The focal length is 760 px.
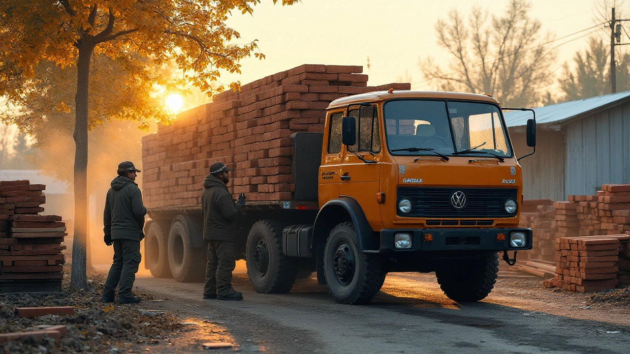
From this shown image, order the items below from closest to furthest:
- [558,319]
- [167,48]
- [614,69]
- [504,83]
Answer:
[558,319] < [167,48] < [614,69] < [504,83]

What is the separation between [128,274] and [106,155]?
33.2 meters

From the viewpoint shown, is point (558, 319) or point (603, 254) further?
point (603, 254)

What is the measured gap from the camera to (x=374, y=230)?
10.2m

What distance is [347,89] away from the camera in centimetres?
1226

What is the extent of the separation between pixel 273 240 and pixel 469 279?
3158mm

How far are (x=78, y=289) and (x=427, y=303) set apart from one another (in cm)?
570

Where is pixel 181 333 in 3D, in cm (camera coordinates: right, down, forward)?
(-145, 170, 828)

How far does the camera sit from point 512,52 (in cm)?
5488

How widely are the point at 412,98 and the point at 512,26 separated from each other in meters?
46.8

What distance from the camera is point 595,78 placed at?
61.8 m

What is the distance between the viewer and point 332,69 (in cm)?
1226

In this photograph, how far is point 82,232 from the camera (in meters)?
12.8

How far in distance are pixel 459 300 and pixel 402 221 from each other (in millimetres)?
2563

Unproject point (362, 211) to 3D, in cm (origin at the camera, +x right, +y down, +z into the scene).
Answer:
(63, 47, 1026)

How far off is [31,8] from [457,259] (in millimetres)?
7581

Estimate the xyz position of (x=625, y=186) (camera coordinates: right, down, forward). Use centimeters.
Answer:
(608, 19, 1493)

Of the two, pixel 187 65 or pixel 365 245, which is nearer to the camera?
pixel 365 245

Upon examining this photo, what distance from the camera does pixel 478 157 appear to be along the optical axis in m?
10.1

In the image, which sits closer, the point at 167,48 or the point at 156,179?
the point at 167,48

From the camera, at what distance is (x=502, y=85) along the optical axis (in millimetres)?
56562

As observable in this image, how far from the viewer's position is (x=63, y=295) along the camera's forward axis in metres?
11.5

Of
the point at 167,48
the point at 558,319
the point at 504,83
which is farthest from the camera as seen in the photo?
the point at 504,83
